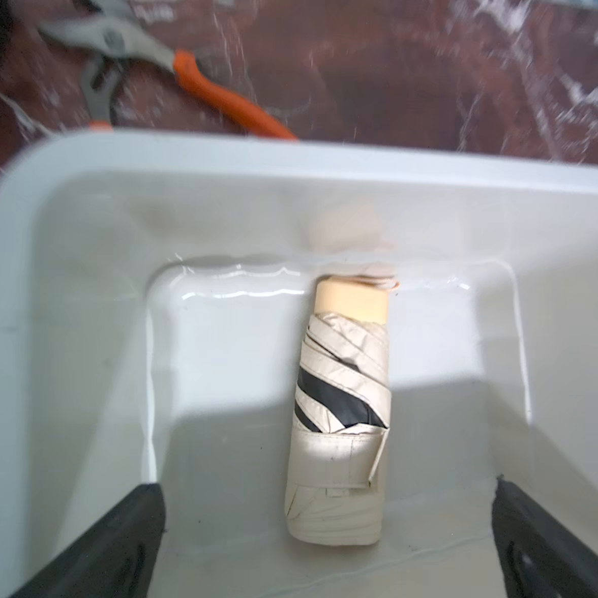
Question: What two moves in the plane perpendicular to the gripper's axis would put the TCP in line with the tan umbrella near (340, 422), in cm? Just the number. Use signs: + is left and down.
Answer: [-1.0, 7.4]

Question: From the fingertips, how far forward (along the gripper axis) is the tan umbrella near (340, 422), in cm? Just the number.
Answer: 10.0

